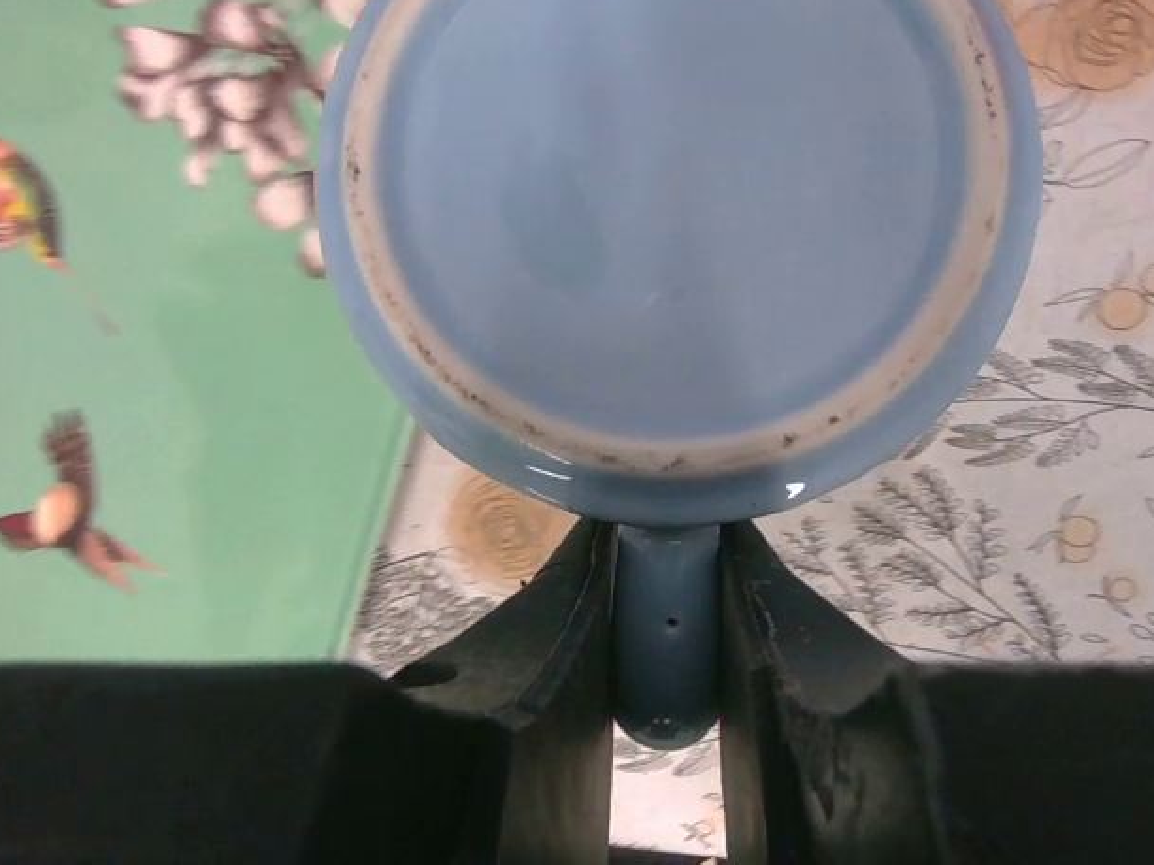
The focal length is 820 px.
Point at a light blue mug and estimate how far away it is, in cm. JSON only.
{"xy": [679, 172], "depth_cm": 10.8}
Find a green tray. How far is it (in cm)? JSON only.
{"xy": [214, 413], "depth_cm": 25.2}
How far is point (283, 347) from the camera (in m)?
0.24
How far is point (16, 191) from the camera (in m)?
0.25
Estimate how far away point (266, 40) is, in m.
0.23
